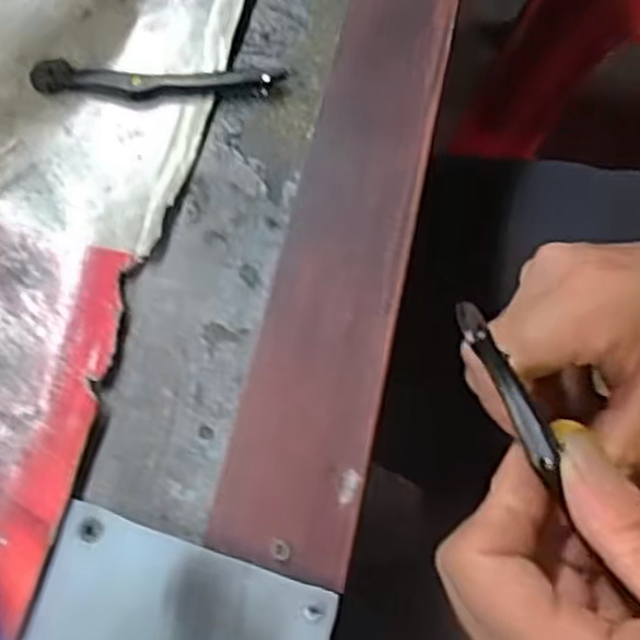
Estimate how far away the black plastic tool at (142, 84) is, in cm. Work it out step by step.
Opposite edges: (29, 74), (277, 86)
Actual size parallel to the image plane ≈ 10.9 cm
Size in the image = √((277 − 29)² + (86 − 74)²) = 248 px
Focal length ≈ 790 px
Distance = focal length × actual size ÷ size in the image = 790 × 10.9 ÷ 248 = 34.7 cm
